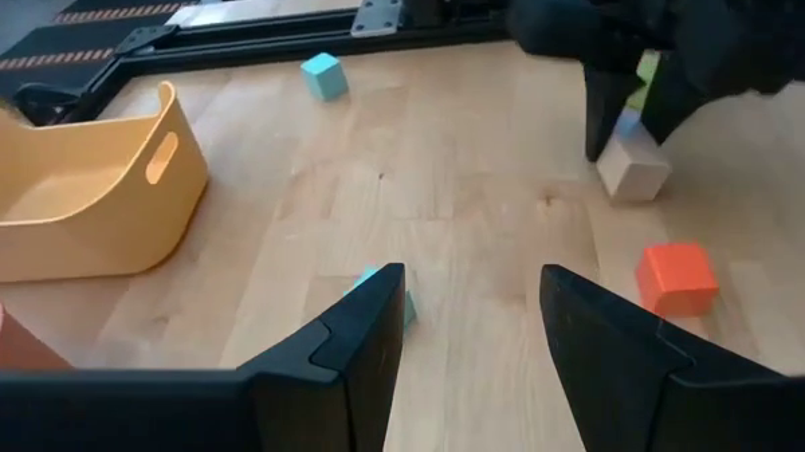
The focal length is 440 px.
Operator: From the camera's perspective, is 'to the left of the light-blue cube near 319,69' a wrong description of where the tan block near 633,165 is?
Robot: Yes.
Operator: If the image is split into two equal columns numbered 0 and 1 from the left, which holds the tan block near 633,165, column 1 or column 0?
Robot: Column 1.
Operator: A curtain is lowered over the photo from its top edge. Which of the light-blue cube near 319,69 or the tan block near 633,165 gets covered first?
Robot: The light-blue cube.
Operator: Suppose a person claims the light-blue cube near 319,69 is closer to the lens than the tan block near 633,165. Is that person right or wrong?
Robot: Wrong.
